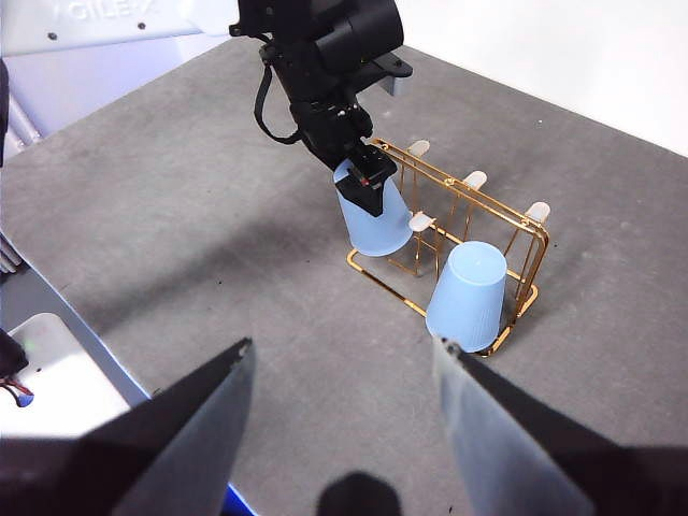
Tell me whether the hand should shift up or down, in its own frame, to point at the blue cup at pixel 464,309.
down
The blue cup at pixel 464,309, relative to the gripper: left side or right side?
right
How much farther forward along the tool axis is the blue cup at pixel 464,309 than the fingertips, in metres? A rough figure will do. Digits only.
0.32
